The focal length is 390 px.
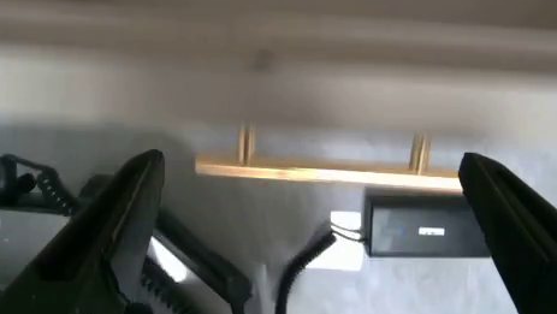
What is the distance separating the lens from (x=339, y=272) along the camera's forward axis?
0.657m

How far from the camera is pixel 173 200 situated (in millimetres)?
666

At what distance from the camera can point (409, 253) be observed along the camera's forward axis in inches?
24.37

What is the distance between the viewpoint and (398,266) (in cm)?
64.5

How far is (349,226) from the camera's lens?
2.109 ft

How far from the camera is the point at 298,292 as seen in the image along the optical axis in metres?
0.671

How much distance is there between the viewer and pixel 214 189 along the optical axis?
25.92 inches

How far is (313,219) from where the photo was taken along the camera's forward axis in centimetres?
64.6
